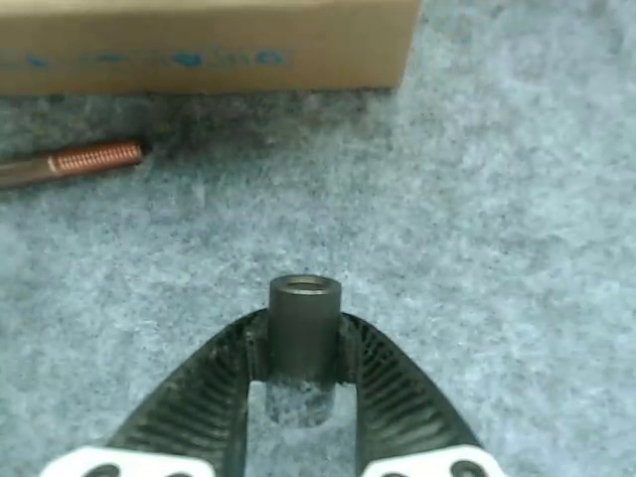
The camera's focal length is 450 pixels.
The sleeve @ (305, 322) appears at a camera distance of 0.108 meters.
Straight-line distance, point (339, 408) to the sleeve @ (305, 322): 0.046 meters.
Of point (157, 461) and point (387, 130), nearest the camera position is point (157, 461).
Point (394, 147) lies at roughly 0.142 meters from the camera.
Point (528, 193) has a depth from the camera of 0.136 meters.
The distance of point (157, 461) from point (387, 130) is about 0.109 meters.
From the lens, point (66, 335) is about 0.151 meters away.
Point (339, 408) sits 0.139 meters from the camera.
